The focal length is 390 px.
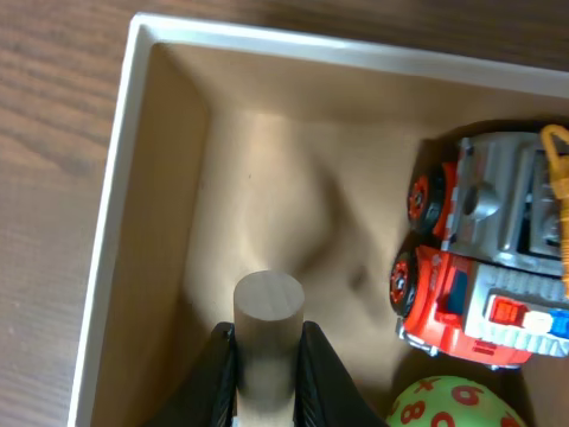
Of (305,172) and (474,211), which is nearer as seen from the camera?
(474,211)

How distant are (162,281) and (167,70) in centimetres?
9.6

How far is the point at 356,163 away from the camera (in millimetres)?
211

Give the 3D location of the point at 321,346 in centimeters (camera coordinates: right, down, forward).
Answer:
(0.8, 2.8, 8.1)

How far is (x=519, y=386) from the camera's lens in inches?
7.42

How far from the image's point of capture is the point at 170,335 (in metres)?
0.21

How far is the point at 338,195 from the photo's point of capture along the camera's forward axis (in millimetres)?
212

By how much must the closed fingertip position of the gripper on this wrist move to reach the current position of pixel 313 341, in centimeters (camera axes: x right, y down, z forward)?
(1.1, -0.7, -1.1)

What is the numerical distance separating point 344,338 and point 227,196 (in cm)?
10.2

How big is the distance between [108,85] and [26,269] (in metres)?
0.12

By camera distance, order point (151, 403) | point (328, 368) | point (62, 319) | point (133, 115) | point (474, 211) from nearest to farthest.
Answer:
point (328, 368) < point (133, 115) < point (474, 211) < point (151, 403) < point (62, 319)

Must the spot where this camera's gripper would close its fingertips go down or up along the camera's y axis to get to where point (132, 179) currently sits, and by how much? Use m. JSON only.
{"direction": "up", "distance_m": 0.046}

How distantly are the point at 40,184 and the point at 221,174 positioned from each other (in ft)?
0.36

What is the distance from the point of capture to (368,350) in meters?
0.21

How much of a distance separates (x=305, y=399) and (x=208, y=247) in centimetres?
14.7

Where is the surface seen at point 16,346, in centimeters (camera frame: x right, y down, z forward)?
(-16.3, 8.1, 22.3)

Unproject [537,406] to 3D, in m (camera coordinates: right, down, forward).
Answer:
(0.111, 0.085, 0.174)

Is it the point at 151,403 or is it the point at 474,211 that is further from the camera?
the point at 151,403

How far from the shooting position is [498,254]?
0.14 metres

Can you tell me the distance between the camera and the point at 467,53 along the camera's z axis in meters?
0.21

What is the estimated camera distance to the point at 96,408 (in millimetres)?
129

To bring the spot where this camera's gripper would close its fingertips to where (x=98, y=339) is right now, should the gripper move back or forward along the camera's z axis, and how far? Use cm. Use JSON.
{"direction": "forward", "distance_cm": 2.8}

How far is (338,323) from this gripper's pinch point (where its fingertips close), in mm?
126

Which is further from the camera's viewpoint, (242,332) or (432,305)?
(432,305)

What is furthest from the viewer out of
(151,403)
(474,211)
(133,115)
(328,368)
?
(151,403)

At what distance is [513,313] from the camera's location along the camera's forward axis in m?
0.14
